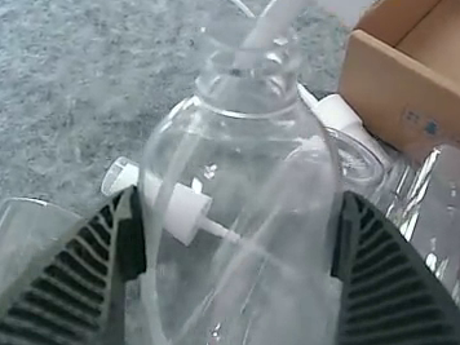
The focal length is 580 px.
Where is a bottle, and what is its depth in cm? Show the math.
Location: (237, 292)
Endpoints: (146, 209), (337, 209)
Apparent span = 337 − 146 = 191 px
Physical span ≈ 4.2 cm
Distance from the camera = focal length × physical span ÷ apparent span = 580 × 4.2 ÷ 191 = 12.8 cm
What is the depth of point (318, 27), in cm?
38.8
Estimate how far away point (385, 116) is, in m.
0.312
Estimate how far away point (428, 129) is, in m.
0.297
